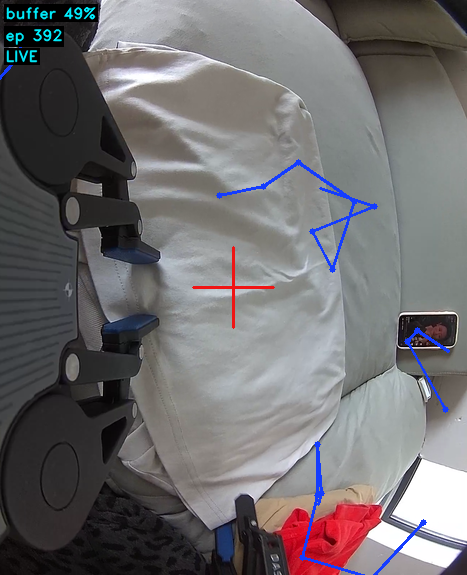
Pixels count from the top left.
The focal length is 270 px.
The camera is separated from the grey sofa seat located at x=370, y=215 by 35 centimeters.
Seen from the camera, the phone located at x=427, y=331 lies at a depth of 43 centimeters.
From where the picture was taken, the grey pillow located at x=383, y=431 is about 34 centimeters away.
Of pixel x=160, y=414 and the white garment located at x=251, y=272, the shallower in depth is pixel x=160, y=414.
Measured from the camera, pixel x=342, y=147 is 30 centimeters away.
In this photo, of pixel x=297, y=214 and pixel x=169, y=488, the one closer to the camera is pixel x=169, y=488.
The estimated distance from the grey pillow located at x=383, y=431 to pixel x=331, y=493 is 19 centimeters.
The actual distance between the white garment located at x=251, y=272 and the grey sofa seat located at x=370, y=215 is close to 28 centimeters.
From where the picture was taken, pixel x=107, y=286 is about 14 centimeters away.
